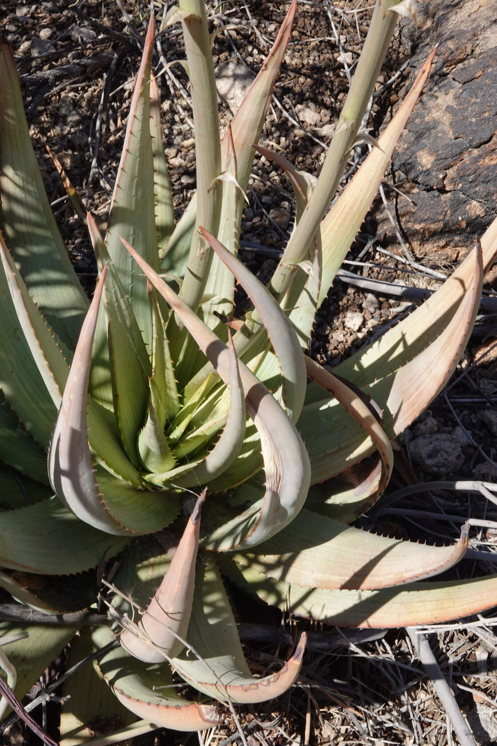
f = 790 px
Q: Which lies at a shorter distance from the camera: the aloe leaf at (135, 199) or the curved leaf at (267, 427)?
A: The curved leaf
